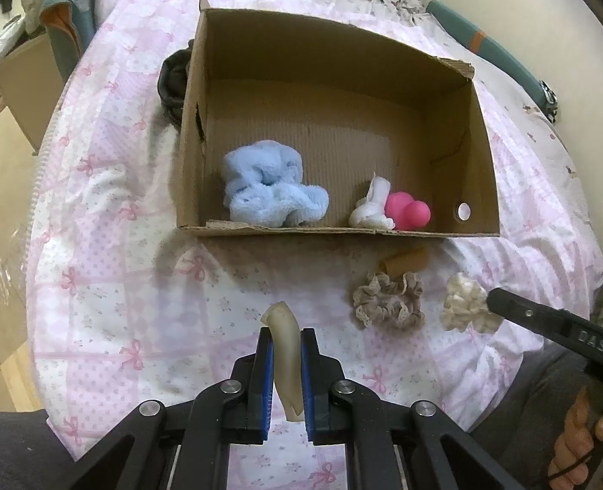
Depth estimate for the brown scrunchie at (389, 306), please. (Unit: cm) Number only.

21.8

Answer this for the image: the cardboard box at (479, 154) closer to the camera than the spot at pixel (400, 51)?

No

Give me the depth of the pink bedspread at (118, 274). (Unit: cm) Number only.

17.9

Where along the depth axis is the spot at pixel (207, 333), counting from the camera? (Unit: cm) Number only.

18.4

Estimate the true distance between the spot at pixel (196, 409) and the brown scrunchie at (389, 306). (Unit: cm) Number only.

19.0

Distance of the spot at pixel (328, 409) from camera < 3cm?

No

